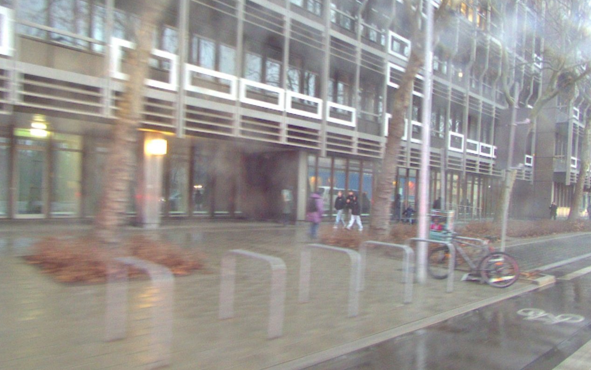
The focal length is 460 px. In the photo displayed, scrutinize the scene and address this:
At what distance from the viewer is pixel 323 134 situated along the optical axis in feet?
65.8

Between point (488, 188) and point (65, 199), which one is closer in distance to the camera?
point (65, 199)

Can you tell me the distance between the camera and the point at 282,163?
835 inches

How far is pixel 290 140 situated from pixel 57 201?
382 inches

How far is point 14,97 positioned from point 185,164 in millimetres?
9783

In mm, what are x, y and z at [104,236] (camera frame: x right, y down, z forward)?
(-3638, 946, 8407)

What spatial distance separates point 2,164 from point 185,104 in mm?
6480

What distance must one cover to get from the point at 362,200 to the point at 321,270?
15.4 m

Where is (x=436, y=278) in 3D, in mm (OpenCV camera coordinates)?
(2758, 1801, 9589)

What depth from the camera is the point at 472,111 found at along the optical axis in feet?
114

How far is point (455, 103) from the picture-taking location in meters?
32.6

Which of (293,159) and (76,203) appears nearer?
(76,203)

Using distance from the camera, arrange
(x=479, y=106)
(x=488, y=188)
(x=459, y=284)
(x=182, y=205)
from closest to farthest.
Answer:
(x=459, y=284)
(x=182, y=205)
(x=479, y=106)
(x=488, y=188)

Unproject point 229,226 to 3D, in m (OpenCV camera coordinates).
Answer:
(-2.53, 1.52, 17.42)

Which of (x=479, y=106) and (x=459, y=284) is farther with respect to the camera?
(x=479, y=106)

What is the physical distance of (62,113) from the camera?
1255cm

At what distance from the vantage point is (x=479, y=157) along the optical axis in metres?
33.2

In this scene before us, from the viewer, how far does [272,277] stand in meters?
8.29

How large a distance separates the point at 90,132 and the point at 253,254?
8.94 m

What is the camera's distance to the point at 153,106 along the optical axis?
14.8m

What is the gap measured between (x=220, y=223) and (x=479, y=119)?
25.0 meters

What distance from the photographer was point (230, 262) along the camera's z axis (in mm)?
9659

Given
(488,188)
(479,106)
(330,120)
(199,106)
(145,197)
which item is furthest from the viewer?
(488,188)
